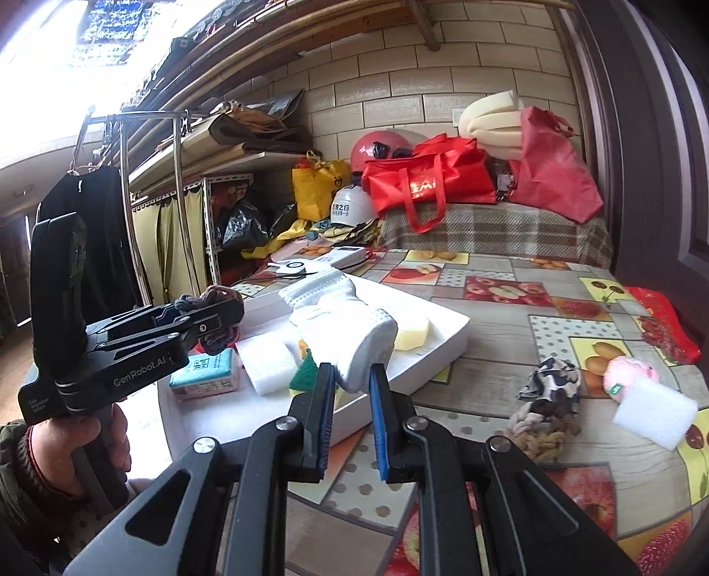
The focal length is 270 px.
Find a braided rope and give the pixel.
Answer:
(547, 408)

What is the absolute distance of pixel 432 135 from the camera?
3.068 ft

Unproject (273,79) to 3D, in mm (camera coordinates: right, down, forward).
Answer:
(-426, -1209, 1089)

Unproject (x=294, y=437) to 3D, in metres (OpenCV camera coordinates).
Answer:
(-0.017, 0.042, 0.075)

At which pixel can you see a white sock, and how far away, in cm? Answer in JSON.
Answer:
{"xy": [340, 327], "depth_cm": 13.0}

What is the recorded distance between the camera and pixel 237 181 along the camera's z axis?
1.141 metres

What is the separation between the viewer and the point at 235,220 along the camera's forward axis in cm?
106.7

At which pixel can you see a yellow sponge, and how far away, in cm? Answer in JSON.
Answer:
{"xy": [411, 331], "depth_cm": 29.2}

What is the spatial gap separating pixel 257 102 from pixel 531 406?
171.7cm

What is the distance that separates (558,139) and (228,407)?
0.933 metres

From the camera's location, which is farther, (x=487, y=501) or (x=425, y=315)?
(x=425, y=315)

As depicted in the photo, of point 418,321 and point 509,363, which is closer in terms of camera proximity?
point 509,363

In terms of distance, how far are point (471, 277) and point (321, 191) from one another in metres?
0.711

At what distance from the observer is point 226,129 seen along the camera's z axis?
725 mm

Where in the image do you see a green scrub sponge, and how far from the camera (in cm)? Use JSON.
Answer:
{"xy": [303, 376], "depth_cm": 22.6}

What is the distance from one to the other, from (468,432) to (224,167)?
1105mm

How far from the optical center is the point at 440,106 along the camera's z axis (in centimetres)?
86.4

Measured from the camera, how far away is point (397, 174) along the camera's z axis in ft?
2.505

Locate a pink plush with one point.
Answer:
(629, 372)

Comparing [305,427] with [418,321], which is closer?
[305,427]

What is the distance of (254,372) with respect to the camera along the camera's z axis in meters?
0.248

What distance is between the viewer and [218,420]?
212mm

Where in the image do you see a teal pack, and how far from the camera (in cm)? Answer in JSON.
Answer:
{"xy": [207, 375], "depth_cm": 23.3}
